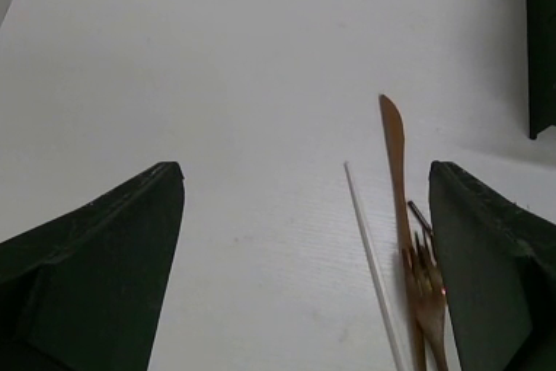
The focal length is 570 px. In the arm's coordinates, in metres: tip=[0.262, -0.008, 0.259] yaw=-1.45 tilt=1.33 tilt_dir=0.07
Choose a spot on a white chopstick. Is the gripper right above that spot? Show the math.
White chopstick: at (402, 365)
Where the gripper would land: (231, 294)
Gap right in the image ≈ 0.116 m
Gap up in the image ≈ -0.043 m
Image right, in the arm's axes = (cos(yaw), sin(yaw)) = (cos(-1.45), sin(-1.45)) = (0.121, -0.993)
Image up, in the arm's axes = (-sin(yaw), cos(yaw)) = (0.993, 0.121)
Move = gap right × image right + gap up × image up = 0.116 × (0.121, -0.993) + (-0.043) × (0.993, 0.121) = (-0.029, -0.120) m
New position = tip + move = (0.262, -0.008) + (-0.029, -0.120) = (0.233, -0.128) m
Distance to move = √((-0.029)² + (-0.120)²) = 0.123 m
Lined up (within 0.02 m)? 0.123 ≥ 0.02, so no
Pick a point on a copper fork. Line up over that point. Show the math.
Copper fork: at (425, 281)
Where the gripper would land: (231, 294)
Gap right in the image ≈ 0.134 m
Gap up in the image ≈ 0.012 m
Image right, in the arm's axes = (cos(yaw), sin(yaw)) = (cos(-1.45), sin(-1.45)) = (0.121, -0.993)
Image up, in the arm's axes = (-sin(yaw), cos(yaw)) = (0.993, 0.121)
Move = gap right × image right + gap up × image up = 0.134 × (0.121, -0.993) + 0.012 × (0.993, 0.121) = (0.028, -0.132) m
New position = tip + move = (0.262, -0.008) + (0.028, -0.132) = (0.290, -0.140) m
Distance to move = √(0.028² + (-0.132)²) = 0.135 m
Lined up to begin with (within 0.02 m)? 0.135 ≥ 0.02, so no
